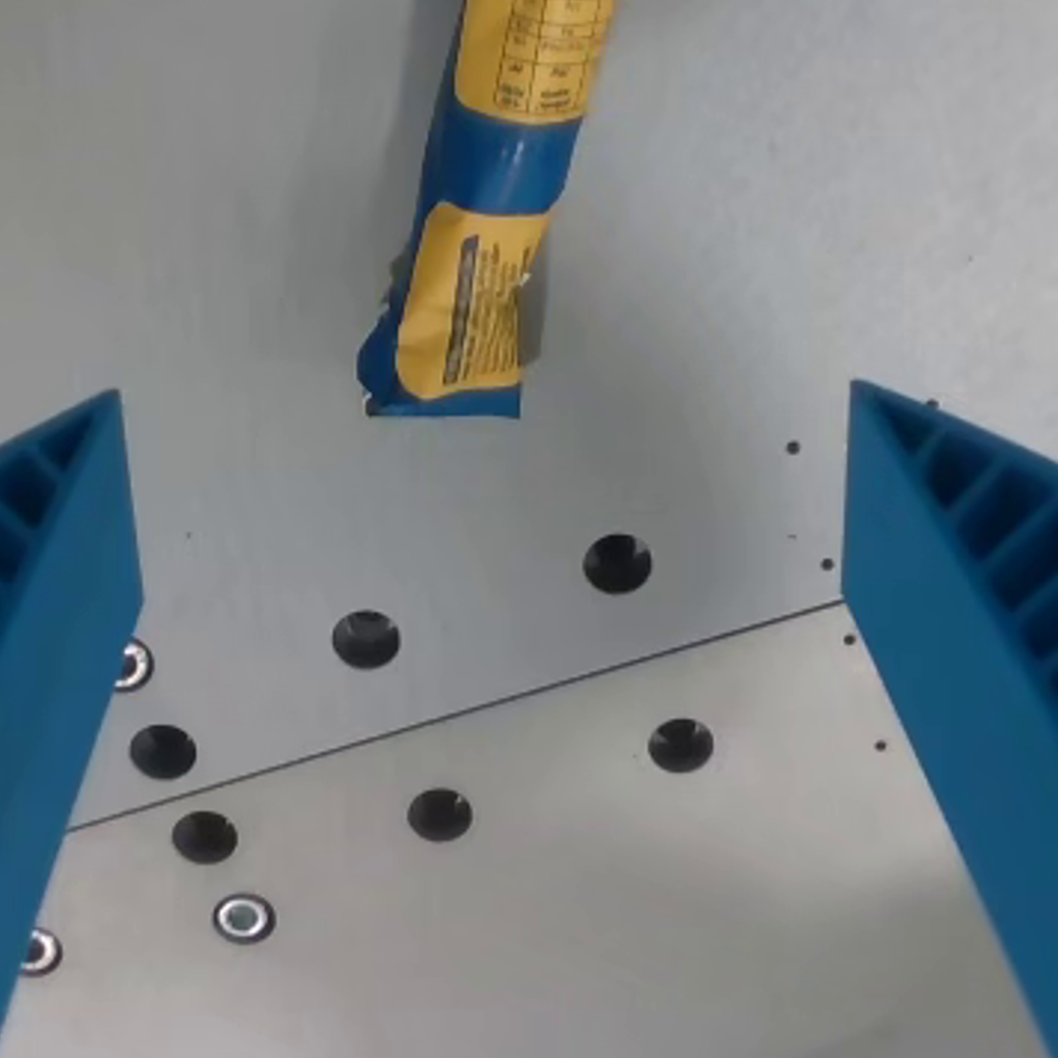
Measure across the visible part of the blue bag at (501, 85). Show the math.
Physical size ≈ 3.1 cm
Endpoints: (448, 72), (587, 106)
Size in the image = √((587 − 448)² + (106 − 72)²) = 143 px
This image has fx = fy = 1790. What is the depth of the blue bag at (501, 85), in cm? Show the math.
Distance = focal length × physical size / size in the image = 1790 × 3.1 / 143 = 38.8 cm
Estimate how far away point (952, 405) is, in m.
0.46
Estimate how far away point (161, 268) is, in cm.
43.6
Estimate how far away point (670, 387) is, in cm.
45.4
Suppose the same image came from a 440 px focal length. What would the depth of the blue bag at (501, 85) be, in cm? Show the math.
Distance = focal length × physical size / size in the image = 440 × 3.1 / 143 = 9.5 cm
